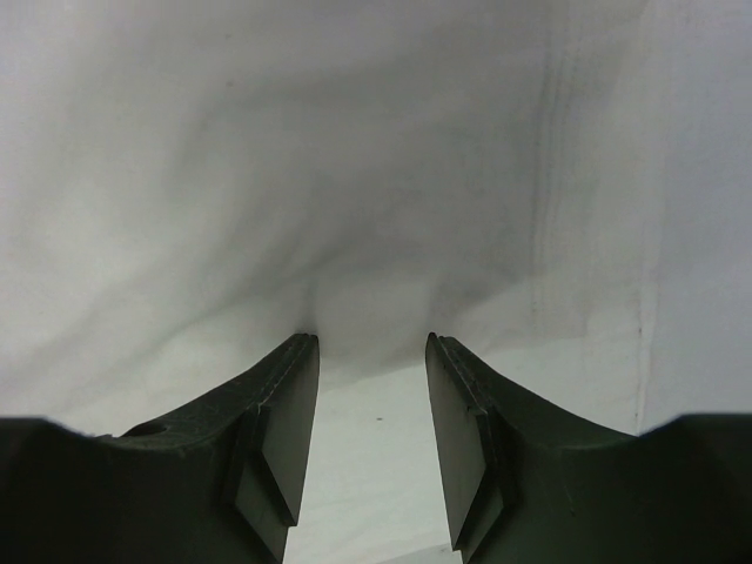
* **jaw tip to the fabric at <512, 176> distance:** 2.6 in
